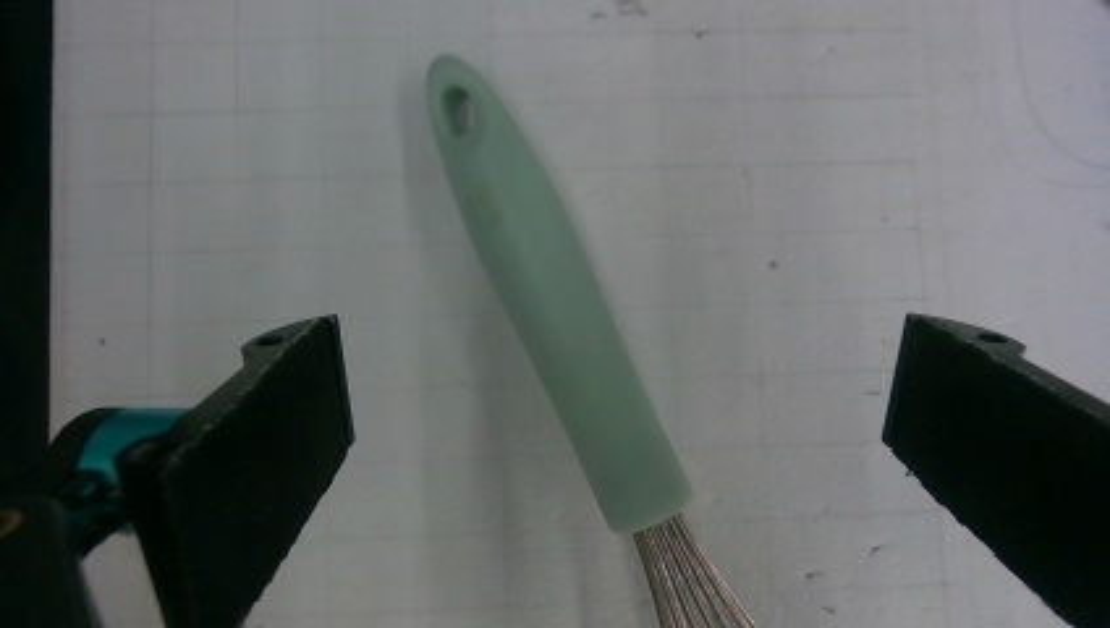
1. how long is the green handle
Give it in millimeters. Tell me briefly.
At full length, the green handle measures close to 130 millimeters.
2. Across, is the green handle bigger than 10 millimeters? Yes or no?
Yes.
